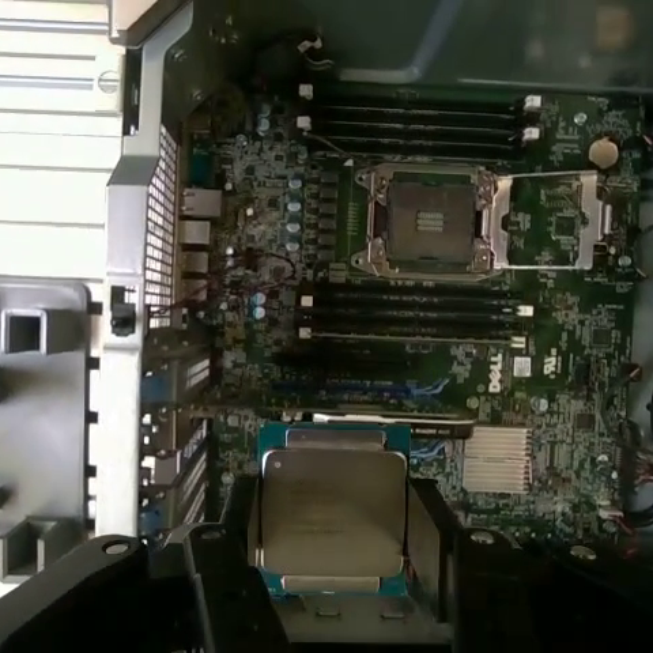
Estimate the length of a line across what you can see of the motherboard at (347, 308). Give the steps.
Real size ≈ 29.9 cm
Edges: (192, 302), (631, 319)
Size in pixels = sqrt((631 - 192)^2 + (319 - 302)^2) = 439 px
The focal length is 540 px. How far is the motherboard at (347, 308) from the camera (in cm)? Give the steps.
Depth = focal length * real size / size in pixels = 540 * 29.9 / 439 = 36.8 cm
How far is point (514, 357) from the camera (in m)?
0.367
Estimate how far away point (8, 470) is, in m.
0.384
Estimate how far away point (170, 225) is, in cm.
31.3
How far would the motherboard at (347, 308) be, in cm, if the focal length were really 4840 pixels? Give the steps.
Depth = focal length * real size / size in pixels = 4840 * 29.9 / 439 = 329.6 cm
